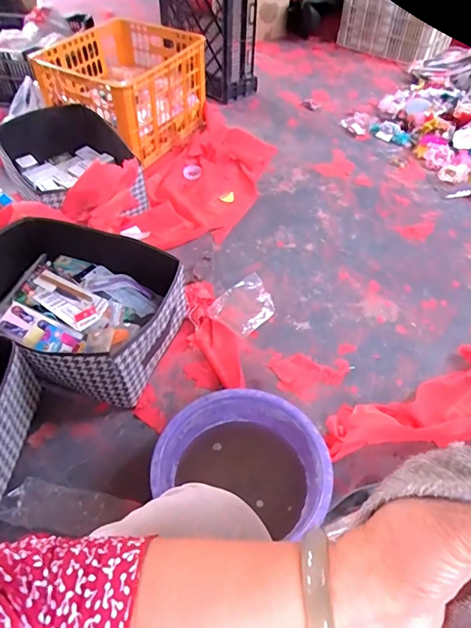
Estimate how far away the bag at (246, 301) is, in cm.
110.9
